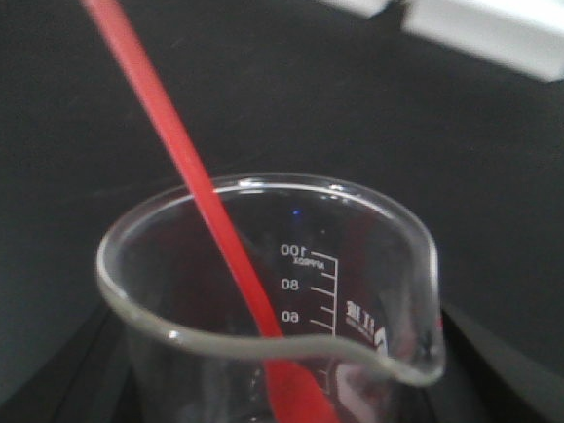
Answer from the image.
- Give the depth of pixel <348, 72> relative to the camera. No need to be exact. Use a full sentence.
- The distance between the lens and pixel <348, 72> is 14 in.
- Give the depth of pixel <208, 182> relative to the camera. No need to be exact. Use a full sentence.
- The distance between the lens and pixel <208, 182> is 4 in.
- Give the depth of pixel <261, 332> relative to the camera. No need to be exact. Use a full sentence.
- The distance between the lens and pixel <261, 332> is 5 in.
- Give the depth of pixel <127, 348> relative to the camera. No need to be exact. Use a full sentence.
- The distance between the lens and pixel <127, 348> is 3 in.
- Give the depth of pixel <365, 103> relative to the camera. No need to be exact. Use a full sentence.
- The distance between the lens and pixel <365, 103> is 14 in.
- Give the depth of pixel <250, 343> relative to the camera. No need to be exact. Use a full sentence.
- The distance between the lens and pixel <250, 343> is 3 in.
